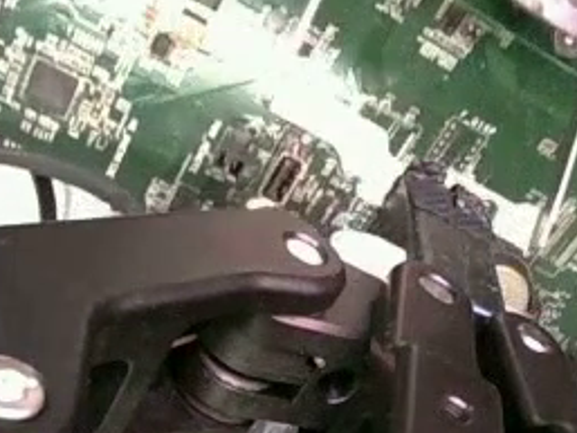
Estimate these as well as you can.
point <364, 131> depth (from camera) = 22.0 centimeters
point <335, 135> depth (from camera) = 22.1 centimeters
point <129, 169> depth (from camera) = 23.1 centimeters
point <351, 86> depth (from camera) = 21.5 centimeters
point <120, 391> depth (from camera) = 9.9 centimeters
